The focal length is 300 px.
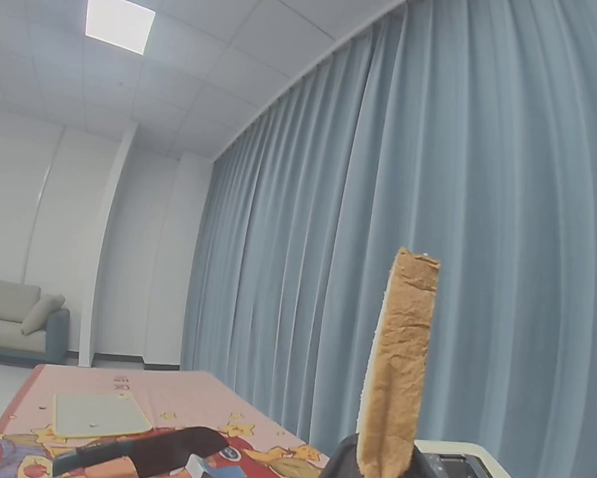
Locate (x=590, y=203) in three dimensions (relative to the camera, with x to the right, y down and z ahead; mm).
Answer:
(672, -113, 500)

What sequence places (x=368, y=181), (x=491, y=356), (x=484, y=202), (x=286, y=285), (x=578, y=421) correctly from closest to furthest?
(x=578, y=421)
(x=491, y=356)
(x=484, y=202)
(x=368, y=181)
(x=286, y=285)

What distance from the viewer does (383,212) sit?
116.8 centimetres

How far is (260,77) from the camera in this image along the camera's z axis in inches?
101.47

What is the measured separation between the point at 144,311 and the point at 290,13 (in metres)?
3.677

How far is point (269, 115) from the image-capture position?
9.391 ft

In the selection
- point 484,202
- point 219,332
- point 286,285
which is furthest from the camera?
point 219,332

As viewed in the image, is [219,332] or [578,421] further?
[219,332]

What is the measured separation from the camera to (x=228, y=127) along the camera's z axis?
347.8 cm

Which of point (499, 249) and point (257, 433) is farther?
point (499, 249)

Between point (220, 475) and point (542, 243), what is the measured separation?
885 mm

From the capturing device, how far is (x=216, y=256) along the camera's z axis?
3.066 meters

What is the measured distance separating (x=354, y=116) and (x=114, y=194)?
317.9cm

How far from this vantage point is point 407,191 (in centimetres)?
110.9

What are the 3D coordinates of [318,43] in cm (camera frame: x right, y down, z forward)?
(8.0, -144.7, 207.8)

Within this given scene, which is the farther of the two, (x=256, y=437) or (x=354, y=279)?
(x=354, y=279)

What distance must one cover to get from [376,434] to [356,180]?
133.6 cm

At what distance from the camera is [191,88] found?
113.13 inches

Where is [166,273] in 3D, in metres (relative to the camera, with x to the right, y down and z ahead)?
(-1.754, 0.414, 3.973)

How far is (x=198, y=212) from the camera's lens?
4.257 meters

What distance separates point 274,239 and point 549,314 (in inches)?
62.11

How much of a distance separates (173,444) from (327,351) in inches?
33.66

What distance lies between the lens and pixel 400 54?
1.365 meters
